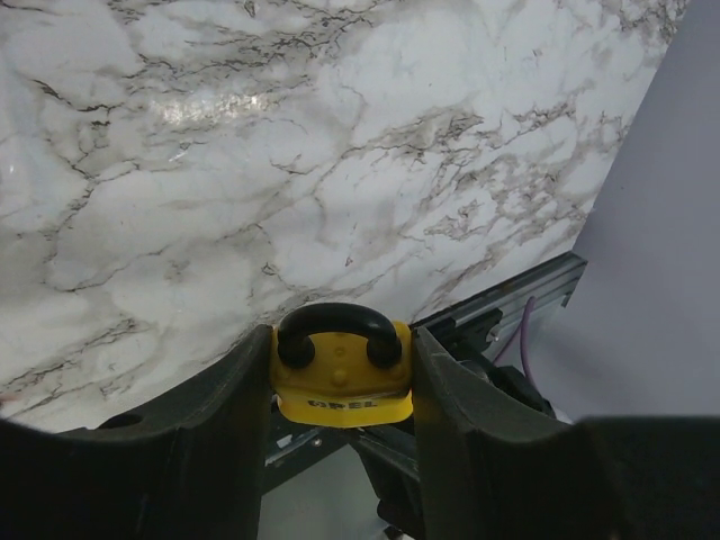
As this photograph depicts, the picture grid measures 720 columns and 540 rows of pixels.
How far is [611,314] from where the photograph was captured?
664 millimetres

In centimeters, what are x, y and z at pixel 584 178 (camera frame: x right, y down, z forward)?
(26.7, -11.7, 52.8)

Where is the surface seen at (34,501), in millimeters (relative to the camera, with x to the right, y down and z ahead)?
(-31, 21, 41)

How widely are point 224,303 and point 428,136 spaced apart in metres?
0.183

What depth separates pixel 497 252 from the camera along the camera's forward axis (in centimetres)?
48.8

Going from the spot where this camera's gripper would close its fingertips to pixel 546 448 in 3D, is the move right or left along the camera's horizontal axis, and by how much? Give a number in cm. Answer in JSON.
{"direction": "right", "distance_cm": 2.5}

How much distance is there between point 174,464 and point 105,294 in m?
0.201

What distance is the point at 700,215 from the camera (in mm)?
534

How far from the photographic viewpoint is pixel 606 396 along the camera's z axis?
0.713 m

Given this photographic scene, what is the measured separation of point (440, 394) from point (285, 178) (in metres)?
0.202

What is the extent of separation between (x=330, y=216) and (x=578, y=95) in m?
0.288

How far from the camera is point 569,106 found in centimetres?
41.7

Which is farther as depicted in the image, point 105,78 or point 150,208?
point 150,208

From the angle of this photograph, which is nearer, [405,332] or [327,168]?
[405,332]

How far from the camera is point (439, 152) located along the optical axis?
33.6 cm

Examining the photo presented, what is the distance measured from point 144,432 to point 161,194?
18.5 centimetres

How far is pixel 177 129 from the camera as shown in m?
0.208

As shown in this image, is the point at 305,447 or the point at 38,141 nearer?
the point at 38,141

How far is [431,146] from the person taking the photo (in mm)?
326

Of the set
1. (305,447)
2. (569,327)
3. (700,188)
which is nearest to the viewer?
(305,447)

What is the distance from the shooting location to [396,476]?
0.238 metres

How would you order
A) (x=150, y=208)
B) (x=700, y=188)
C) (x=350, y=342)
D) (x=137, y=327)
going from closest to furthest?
(x=350, y=342) < (x=150, y=208) < (x=137, y=327) < (x=700, y=188)

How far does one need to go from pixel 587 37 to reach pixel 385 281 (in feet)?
0.894

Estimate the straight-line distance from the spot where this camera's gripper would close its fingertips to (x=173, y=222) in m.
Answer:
0.134

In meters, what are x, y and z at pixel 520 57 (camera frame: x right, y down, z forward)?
(0.120, -0.166, 0.334)

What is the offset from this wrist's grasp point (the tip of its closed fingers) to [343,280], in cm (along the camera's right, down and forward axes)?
(-0.9, -1.5, 19.9)

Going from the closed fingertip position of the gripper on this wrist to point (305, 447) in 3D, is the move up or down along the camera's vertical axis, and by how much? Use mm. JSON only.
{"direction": "down", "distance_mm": 156}
